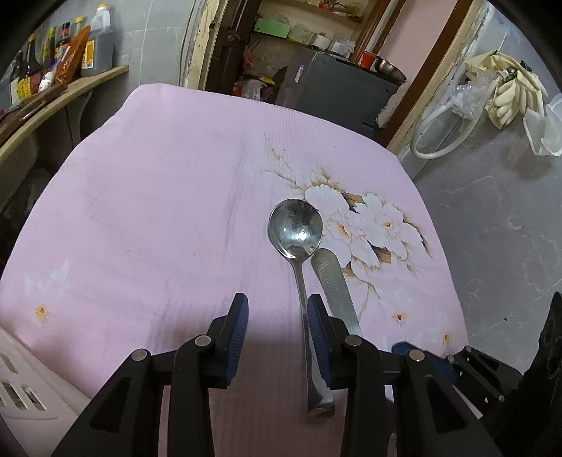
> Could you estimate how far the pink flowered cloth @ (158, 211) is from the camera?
14.2 centimetres.
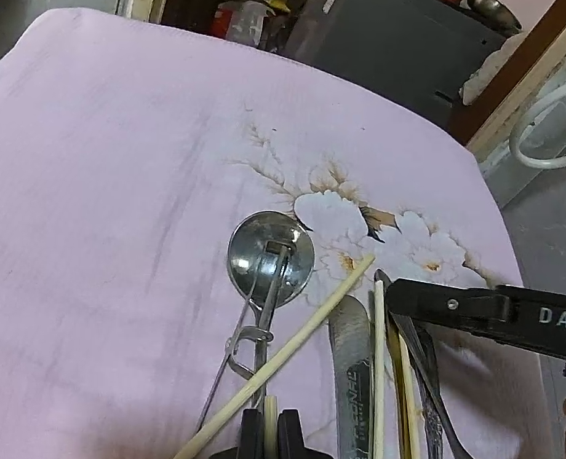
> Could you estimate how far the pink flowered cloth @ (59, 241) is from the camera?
15.6 centimetres.
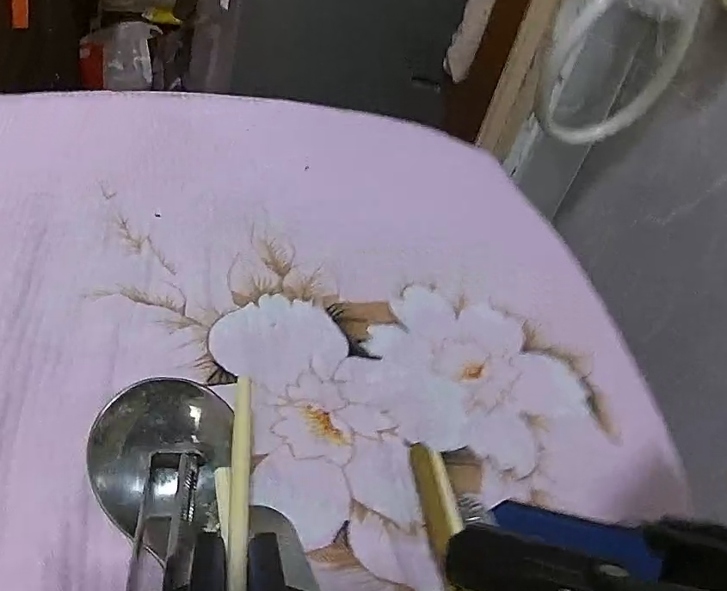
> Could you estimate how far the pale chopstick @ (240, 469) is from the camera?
13.0 centimetres.
